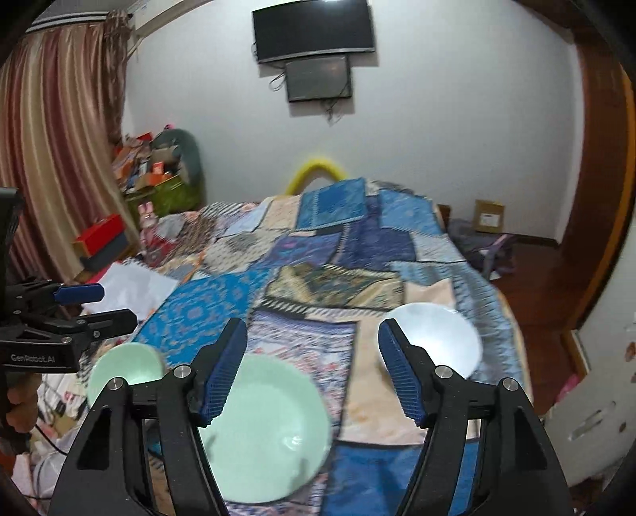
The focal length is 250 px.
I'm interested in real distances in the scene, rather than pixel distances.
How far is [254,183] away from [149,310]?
4.250ft

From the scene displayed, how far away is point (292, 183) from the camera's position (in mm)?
1646

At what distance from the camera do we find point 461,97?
105.8cm

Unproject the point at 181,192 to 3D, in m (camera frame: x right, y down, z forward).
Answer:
(-0.953, -0.525, 1.571)

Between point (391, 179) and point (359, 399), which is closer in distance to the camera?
point (359, 399)

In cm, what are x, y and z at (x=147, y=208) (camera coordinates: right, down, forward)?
(-81.3, -27.7, 100.6)

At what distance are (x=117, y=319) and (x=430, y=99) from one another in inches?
66.66

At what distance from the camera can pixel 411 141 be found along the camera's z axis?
4.361 ft

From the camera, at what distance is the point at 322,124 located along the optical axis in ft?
4.56

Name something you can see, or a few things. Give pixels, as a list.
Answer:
- black screen [313, 33]

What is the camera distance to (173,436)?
0.05 metres

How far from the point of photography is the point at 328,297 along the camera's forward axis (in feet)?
1.38

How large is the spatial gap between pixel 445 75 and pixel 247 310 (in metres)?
1.66

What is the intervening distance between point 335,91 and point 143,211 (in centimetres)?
125.2

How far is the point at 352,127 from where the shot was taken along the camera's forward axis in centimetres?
136.1

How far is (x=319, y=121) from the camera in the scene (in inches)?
54.32

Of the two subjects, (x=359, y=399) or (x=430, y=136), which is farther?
(x=430, y=136)

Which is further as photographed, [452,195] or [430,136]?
[452,195]
